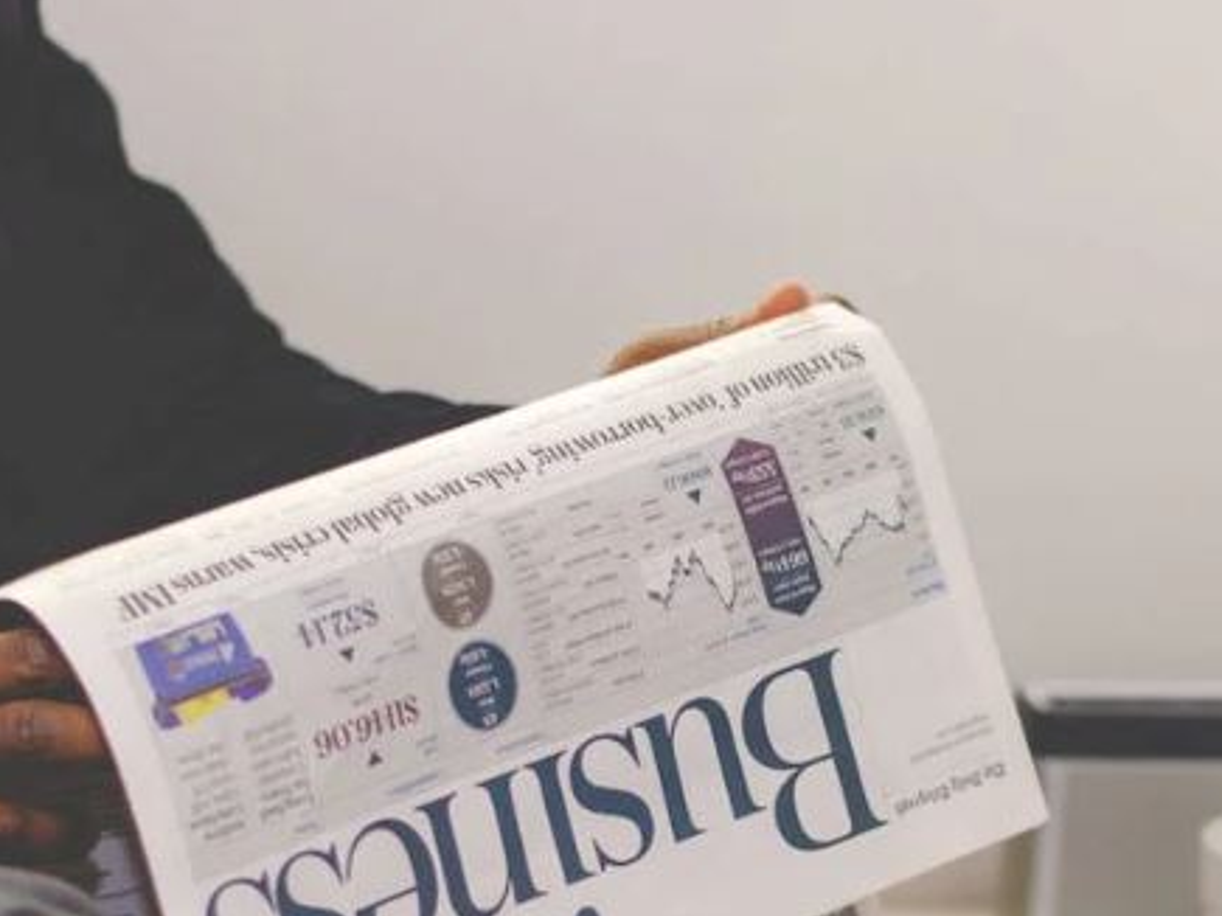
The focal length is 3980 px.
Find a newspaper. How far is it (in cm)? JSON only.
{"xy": [554, 695], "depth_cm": 142.3}
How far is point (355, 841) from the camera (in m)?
1.397
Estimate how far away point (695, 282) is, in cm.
190.7
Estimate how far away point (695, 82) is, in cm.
187.9
